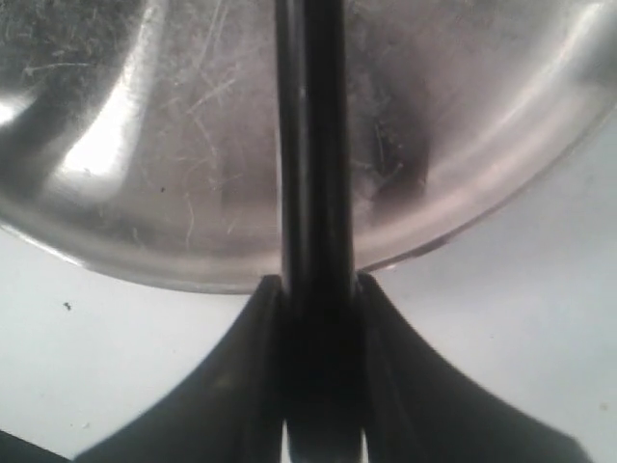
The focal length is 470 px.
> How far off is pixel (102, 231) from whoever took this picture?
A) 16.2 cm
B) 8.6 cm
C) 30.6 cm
A
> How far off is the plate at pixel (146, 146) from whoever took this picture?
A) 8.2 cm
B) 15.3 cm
B
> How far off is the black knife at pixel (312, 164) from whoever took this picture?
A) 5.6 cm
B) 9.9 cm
B
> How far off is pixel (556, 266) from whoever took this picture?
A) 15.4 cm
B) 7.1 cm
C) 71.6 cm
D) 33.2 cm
A
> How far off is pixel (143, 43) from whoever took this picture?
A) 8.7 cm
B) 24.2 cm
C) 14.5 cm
C
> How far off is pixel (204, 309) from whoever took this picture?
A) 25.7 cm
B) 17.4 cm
B
